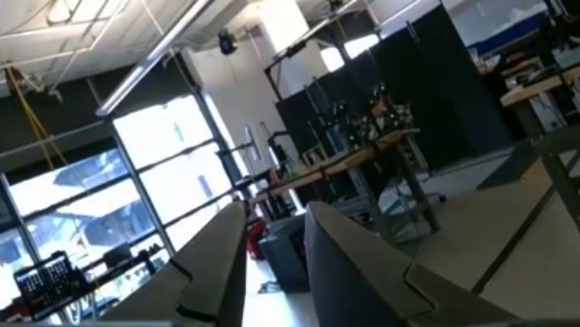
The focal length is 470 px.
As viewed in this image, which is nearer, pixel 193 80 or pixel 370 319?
pixel 370 319

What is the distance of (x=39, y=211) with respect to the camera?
4.773 m

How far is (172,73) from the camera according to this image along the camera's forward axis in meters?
5.673

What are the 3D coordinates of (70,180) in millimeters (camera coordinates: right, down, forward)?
(-2423, 184, 4982)

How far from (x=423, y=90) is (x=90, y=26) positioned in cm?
371.3

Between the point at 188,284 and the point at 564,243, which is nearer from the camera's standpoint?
the point at 188,284

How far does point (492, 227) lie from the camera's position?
3.523 meters

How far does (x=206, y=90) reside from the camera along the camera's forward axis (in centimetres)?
553.1

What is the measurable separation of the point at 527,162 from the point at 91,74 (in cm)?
453.2

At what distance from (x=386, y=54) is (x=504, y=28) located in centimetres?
127.7

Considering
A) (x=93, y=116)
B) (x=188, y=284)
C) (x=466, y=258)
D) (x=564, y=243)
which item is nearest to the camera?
(x=188, y=284)

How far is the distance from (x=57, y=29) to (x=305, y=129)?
265.6 centimetres

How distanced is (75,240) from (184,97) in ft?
6.817

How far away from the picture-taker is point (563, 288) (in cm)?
236.3

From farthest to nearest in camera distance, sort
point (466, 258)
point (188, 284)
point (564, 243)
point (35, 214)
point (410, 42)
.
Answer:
point (410, 42) → point (35, 214) → point (466, 258) → point (564, 243) → point (188, 284)

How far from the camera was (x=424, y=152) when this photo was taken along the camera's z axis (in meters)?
5.686

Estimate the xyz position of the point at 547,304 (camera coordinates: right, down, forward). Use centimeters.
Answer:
(116.1, 63.9, 228.5)

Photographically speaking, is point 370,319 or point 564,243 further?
point 564,243

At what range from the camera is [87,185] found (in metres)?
5.052

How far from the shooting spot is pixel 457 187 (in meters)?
5.028

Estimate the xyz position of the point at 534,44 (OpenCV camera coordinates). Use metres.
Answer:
(1.489, -0.735, 3.024)

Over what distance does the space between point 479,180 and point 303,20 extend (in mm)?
2667

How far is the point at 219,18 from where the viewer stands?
17.883ft
